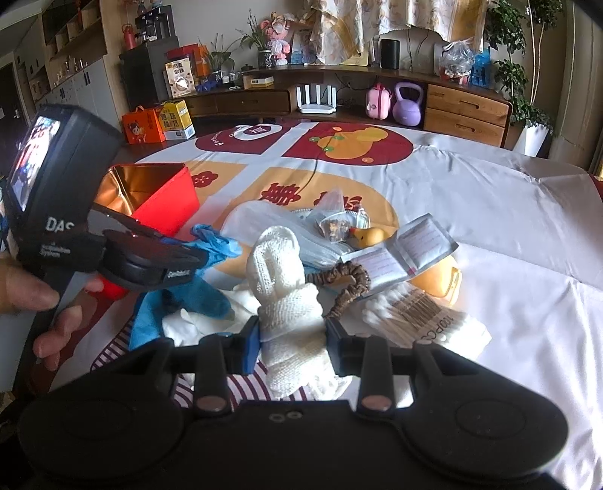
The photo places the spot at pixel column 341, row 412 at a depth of 5 cm.
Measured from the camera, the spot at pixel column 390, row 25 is 118 cm away.
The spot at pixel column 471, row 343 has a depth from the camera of 18 cm.
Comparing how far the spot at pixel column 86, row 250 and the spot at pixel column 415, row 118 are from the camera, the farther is the spot at pixel column 415, row 118.
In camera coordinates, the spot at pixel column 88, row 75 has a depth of 188 cm.
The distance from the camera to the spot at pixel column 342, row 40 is 138 cm.
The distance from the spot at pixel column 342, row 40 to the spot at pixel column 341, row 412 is 196 cm.
